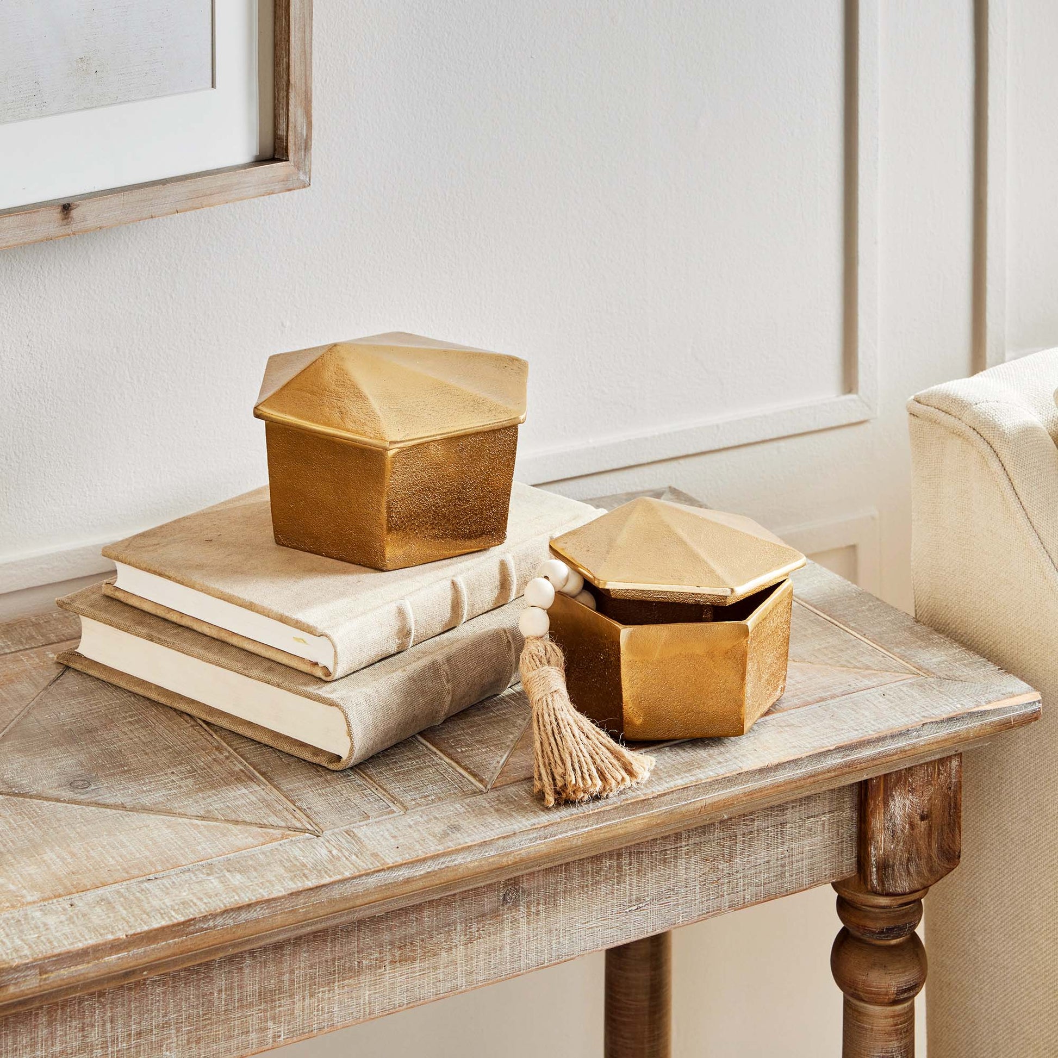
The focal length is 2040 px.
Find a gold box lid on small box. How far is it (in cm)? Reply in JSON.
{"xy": [393, 390], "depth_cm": 100.4}
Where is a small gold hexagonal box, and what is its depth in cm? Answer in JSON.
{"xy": [391, 448], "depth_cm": 97.9}
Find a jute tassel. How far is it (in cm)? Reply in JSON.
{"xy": [569, 735], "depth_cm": 92.2}
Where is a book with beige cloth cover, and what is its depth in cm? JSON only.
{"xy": [318, 588], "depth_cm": 98.8}
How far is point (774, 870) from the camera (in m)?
1.010
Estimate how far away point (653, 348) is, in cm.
131.0
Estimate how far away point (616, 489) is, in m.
1.324
